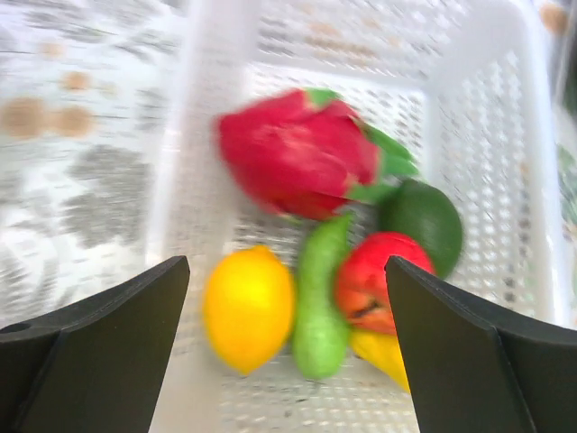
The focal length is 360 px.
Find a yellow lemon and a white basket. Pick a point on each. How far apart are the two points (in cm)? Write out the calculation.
Yellow lemon: at (249, 301), depth: about 23.9 cm
White basket: at (445, 74), depth: about 33.7 cm
Offset in the image plane: about 26.3 cm
Depth offset = 33.7 - 23.9 = 9.8 cm
Total distance = sqrt(offset in the image plane^2 + depth offset^2) = sqrt(26.3^2 + 9.8^2) = 28.1 cm
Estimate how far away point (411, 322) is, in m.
0.118
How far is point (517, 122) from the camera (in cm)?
27.9
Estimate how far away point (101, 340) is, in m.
0.082
